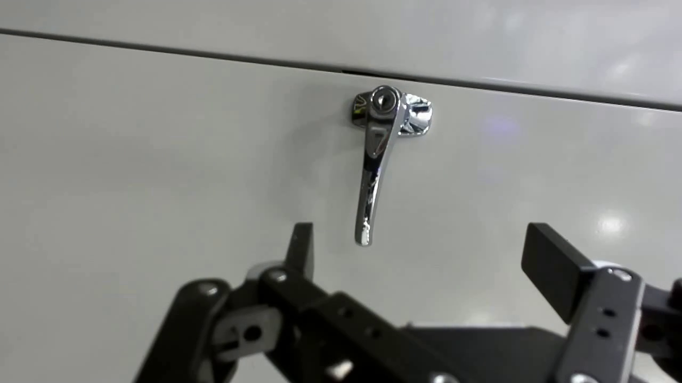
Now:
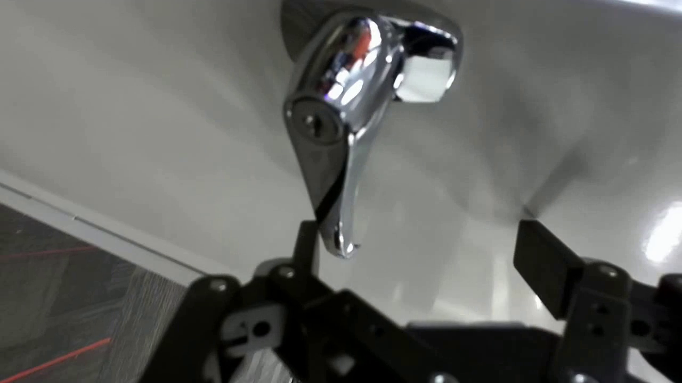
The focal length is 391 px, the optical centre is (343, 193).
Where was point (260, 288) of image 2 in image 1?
on the gripper
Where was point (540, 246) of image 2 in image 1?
on the gripper
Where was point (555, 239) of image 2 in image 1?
on the gripper
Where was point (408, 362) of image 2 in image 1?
on the gripper
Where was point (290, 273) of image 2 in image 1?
on the gripper
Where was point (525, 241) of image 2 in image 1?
on the gripper
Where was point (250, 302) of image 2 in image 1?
on the gripper
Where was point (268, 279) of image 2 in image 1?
on the gripper
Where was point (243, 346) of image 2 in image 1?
on the gripper
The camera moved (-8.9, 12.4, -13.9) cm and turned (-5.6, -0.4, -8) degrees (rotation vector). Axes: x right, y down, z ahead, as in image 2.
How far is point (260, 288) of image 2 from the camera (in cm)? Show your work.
Match in image 1: it moves with the camera, so can't triangulate
Depth by eye ≈ 11.5 cm
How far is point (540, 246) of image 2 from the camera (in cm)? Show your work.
Match in image 1: it moves with the camera, so can't triangulate
Depth by eye ≈ 14.2 cm
